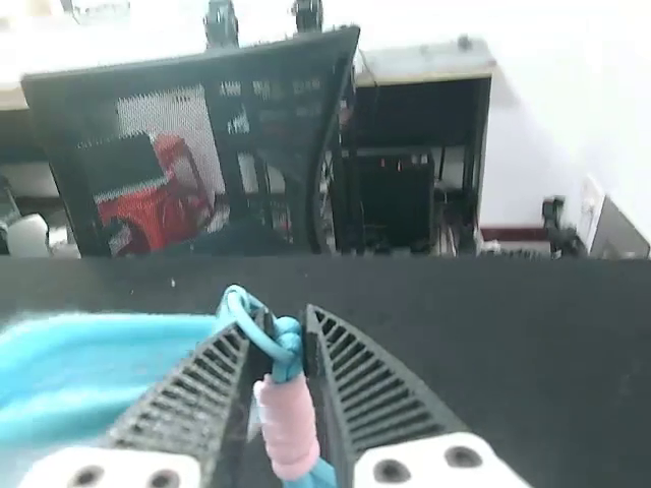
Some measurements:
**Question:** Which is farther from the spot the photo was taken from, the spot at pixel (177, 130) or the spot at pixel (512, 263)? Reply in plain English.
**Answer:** Checking the spot at pixel (177, 130) against the spot at pixel (512, 263), the farther from the camera turns out to be the spot at pixel (177, 130).

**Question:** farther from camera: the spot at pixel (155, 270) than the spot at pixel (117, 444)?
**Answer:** Yes.

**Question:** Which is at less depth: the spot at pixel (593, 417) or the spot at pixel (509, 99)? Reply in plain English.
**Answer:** Of the spot at pixel (509, 99) and the spot at pixel (593, 417), the one nearer the lens is the spot at pixel (593, 417).

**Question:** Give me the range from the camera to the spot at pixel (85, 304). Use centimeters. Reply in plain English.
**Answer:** The z-distance from the camera to the spot at pixel (85, 304) is 43.9 cm.

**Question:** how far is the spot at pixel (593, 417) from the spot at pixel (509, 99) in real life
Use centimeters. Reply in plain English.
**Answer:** As the crow flies, the spot at pixel (509, 99) to the spot at pixel (593, 417) is 131.5 cm.

